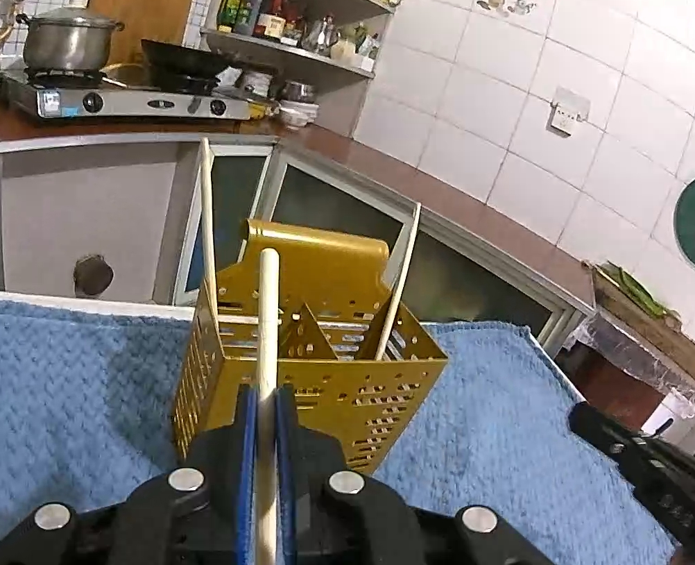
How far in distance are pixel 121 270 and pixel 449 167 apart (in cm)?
127.6

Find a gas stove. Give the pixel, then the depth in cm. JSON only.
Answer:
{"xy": [127, 98], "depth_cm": 88.9}

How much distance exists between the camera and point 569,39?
1280 millimetres

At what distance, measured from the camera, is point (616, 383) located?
117.1 centimetres

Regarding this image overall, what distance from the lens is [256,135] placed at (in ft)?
4.16

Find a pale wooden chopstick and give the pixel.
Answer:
(268,323)

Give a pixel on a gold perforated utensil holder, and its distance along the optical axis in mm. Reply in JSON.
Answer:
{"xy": [306, 370], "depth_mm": 218}

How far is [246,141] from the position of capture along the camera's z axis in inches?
48.79

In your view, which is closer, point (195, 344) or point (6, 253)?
point (195, 344)

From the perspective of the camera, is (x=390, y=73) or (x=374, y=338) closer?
(x=374, y=338)

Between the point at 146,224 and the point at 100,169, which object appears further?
the point at 146,224

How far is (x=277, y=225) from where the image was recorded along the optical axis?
10.21 inches

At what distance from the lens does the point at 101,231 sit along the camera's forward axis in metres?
1.02

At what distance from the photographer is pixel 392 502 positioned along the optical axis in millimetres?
74

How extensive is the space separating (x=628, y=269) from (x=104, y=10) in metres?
2.07

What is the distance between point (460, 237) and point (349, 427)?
948mm

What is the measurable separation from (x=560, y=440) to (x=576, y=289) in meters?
0.74

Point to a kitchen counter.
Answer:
(438,185)

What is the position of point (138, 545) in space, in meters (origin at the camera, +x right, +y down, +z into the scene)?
(-0.032, 0.043, 0.054)

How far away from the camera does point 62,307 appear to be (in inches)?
13.39

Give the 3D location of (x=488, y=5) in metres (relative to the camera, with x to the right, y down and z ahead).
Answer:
(0.619, -1.087, 1.391)
